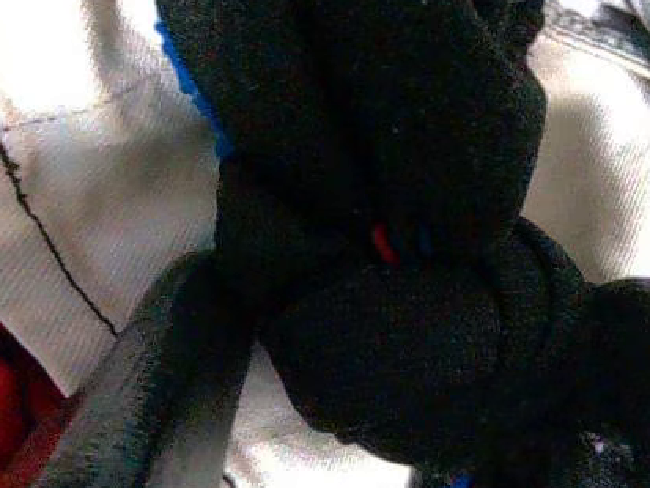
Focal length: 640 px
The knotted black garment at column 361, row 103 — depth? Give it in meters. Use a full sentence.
From the viewpoint of this photo, the knotted black garment at column 361, row 103 is 0.073 m away.

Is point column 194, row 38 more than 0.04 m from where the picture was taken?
yes

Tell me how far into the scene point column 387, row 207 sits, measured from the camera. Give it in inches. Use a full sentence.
From the lens, point column 387, row 207 is about 3.0 in away.

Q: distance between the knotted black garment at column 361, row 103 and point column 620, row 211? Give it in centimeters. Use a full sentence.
The distance of the knotted black garment at column 361, row 103 from point column 620, row 211 is about 5.7 cm.

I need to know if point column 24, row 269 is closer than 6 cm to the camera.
no

